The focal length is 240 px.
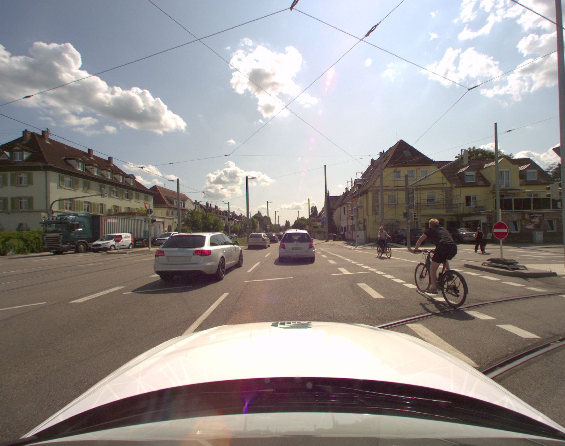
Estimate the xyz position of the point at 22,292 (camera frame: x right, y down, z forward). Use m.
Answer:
(-6.66, 1.77, 6.41)

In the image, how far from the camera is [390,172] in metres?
28.8

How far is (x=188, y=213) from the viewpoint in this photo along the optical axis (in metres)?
65.7

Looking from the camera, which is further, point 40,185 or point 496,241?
point 40,185

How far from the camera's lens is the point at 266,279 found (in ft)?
23.9

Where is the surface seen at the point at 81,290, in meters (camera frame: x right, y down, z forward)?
(-5.07, 1.69, 6.28)

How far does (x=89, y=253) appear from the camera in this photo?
68.6 ft

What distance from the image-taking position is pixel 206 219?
70.8 m

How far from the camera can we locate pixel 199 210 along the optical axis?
241 feet

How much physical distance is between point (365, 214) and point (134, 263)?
25629 mm

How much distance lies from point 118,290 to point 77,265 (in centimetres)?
902

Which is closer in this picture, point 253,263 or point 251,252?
point 253,263

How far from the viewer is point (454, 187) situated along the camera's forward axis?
91.8 feet

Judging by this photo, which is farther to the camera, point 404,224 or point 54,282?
point 404,224

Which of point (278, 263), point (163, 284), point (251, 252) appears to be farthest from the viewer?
point (251, 252)

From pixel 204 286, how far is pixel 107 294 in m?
2.13

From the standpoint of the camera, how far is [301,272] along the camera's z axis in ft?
27.8

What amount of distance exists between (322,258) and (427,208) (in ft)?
70.9

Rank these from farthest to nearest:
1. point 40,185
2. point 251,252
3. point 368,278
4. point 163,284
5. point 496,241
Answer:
point 40,185
point 496,241
point 251,252
point 368,278
point 163,284

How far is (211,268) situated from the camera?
6.70 metres

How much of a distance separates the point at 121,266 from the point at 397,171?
1078 inches

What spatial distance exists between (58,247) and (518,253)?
34.9 m

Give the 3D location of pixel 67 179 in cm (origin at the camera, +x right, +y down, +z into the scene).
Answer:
(-2870, -571, 3361)
